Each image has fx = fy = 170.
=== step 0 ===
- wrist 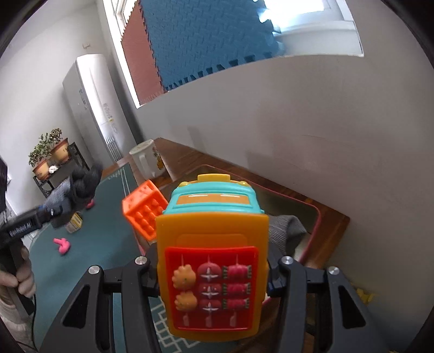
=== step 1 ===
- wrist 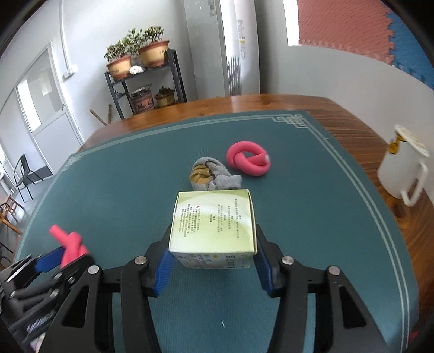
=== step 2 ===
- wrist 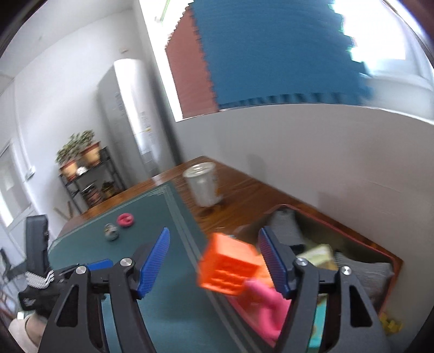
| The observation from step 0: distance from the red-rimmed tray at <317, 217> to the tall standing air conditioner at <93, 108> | 157 cm |
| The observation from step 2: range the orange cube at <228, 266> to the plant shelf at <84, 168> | 175 cm |
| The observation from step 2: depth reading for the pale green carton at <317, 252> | 15 cm |
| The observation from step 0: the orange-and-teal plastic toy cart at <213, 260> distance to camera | 6 cm |
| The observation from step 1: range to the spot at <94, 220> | 20 cm |
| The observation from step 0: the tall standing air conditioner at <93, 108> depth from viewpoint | 103 cm |
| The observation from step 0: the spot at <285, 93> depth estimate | 19 cm |
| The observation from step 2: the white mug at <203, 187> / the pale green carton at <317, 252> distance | 31 cm |
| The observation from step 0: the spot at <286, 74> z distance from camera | 17 cm |
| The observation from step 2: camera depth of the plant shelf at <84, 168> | 130 cm |
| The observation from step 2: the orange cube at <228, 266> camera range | 16 cm |
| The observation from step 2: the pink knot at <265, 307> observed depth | 13 cm |
